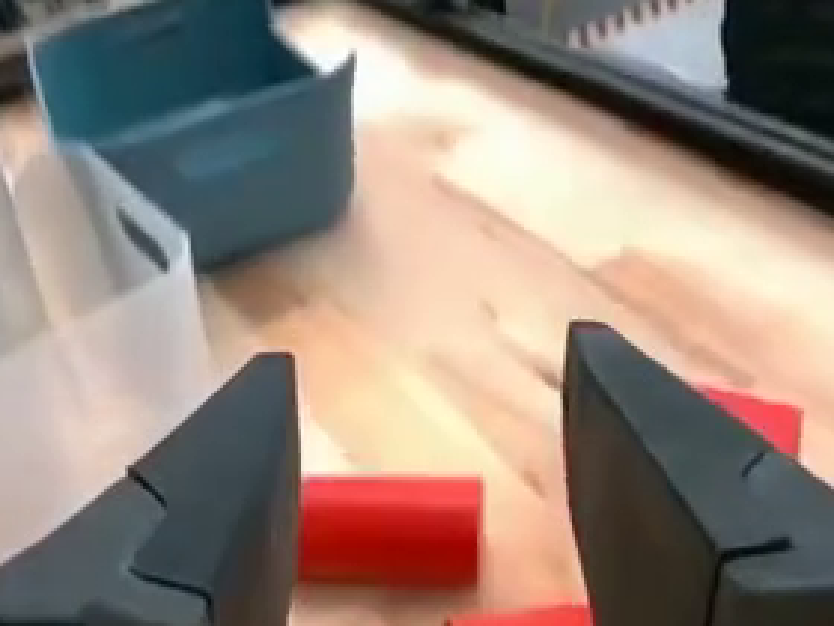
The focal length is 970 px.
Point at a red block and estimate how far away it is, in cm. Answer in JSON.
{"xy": [388, 526], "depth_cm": 27.5}
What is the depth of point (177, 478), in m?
0.077
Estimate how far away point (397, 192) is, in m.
0.480
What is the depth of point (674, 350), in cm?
34.1
